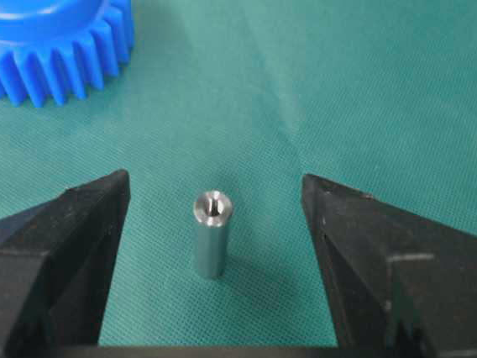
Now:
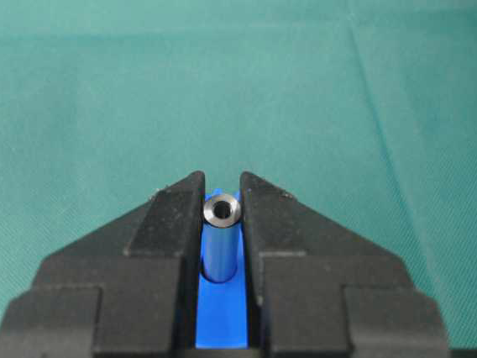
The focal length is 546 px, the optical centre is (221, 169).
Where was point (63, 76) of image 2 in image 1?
out of view
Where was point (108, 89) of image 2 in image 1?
out of view
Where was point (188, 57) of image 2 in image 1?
out of view
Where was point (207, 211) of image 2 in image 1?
moved
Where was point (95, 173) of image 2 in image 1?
out of view
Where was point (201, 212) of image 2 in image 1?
on the gripper
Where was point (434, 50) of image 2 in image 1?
out of view
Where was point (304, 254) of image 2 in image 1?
on the gripper
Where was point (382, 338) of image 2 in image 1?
on the gripper
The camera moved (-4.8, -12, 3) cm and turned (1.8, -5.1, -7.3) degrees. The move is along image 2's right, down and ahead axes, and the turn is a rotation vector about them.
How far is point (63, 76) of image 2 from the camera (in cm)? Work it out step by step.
In image 1: out of view, so can't triangulate
Estimated depth ~ 29.9 cm
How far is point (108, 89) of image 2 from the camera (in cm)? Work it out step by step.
In image 1: out of view, so can't triangulate
Estimated depth ~ 29.5 cm
